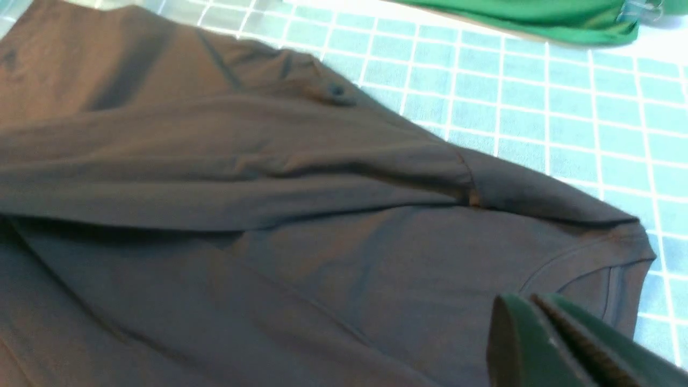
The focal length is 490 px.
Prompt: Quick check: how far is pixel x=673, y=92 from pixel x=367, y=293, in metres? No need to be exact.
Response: about 0.40 m

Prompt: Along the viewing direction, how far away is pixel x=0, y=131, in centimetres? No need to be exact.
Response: about 46 cm

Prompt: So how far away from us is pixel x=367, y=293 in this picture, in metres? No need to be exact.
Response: about 0.40 m

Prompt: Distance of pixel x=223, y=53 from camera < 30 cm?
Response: no

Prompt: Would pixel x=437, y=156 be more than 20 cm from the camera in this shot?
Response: yes

